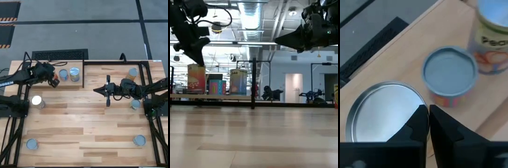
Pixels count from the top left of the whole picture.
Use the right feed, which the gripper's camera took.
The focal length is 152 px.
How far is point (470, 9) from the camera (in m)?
0.275
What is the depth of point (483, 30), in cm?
15.8
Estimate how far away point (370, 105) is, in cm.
13.1
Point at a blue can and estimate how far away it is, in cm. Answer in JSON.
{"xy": [449, 75], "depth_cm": 17.7}
